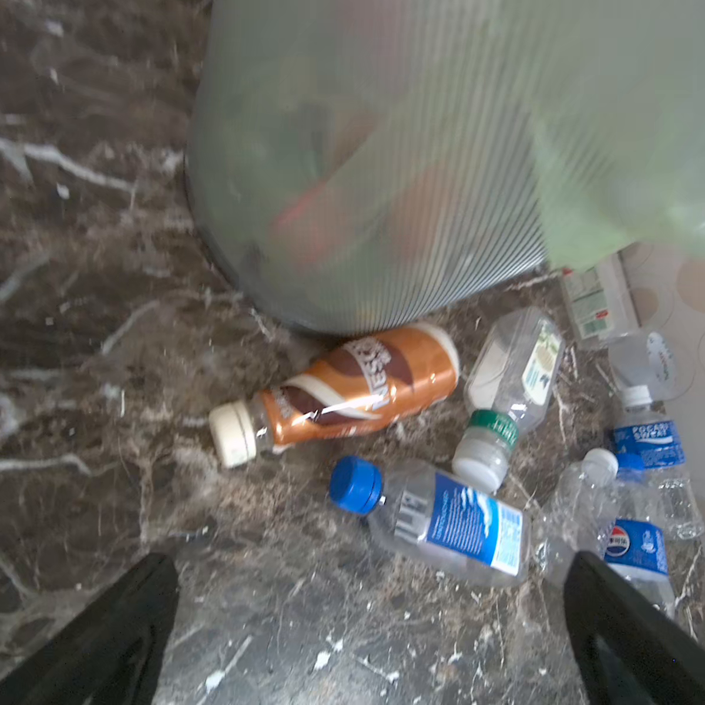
<question>Is the gripper going to be short of the blue-capped bottle located at (445, 524) even after moving 270 mm in the direction it points? Return a boolean.</question>
<answer>false</answer>
<question>lateral delta fingertips to the blue-capped bottle located at (445, 524)
[millimeters]</question>
<answer>right by 51 mm</answer>
